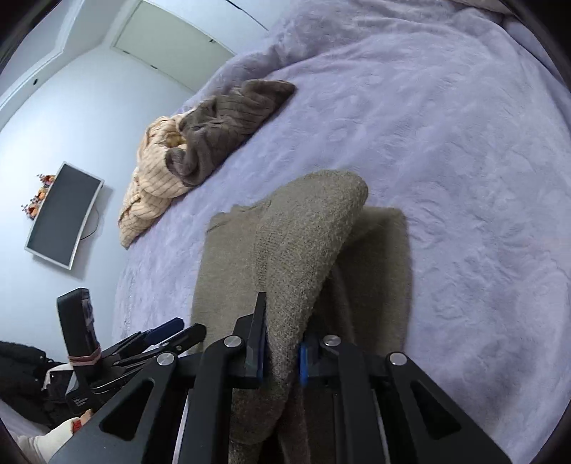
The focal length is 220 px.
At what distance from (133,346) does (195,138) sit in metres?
0.423

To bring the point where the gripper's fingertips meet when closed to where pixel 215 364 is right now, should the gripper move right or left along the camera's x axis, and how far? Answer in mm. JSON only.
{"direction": "left", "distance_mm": 23}

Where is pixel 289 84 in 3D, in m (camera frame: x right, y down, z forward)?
(0.017, -0.325, 0.361)

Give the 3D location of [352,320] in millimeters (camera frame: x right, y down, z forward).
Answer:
(51, 55, 144)

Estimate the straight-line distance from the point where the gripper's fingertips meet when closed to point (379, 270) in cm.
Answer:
7.4

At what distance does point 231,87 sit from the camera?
0.517 m

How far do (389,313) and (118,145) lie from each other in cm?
212.2

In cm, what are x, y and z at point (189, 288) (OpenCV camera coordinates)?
(-15.3, 7.6, 33.9)

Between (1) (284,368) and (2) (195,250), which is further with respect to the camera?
(2) (195,250)

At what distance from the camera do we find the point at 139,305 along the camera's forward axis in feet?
1.660

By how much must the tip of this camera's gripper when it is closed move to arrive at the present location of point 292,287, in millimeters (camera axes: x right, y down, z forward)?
(4, -17, -33)

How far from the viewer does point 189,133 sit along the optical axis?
0.417 metres

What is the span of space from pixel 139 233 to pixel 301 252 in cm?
87.5

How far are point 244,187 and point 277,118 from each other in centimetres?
15.4

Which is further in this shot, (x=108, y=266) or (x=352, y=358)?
(x=108, y=266)

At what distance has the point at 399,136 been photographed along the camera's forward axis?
17.5 cm

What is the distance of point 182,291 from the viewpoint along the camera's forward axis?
353 millimetres

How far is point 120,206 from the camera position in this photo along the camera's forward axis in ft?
4.448

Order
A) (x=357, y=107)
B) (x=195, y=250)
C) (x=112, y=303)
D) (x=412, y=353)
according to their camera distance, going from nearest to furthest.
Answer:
(x=412, y=353)
(x=357, y=107)
(x=195, y=250)
(x=112, y=303)

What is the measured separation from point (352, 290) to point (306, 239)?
0.239 feet

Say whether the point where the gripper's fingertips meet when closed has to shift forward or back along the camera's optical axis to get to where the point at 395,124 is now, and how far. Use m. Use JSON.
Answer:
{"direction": "forward", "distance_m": 0.056}

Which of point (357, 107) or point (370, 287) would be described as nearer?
point (370, 287)

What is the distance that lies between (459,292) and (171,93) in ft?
9.230

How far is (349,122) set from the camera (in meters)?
0.234

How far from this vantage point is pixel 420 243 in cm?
13.8

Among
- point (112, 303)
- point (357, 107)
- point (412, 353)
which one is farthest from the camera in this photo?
point (112, 303)

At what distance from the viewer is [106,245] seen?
4.021 ft
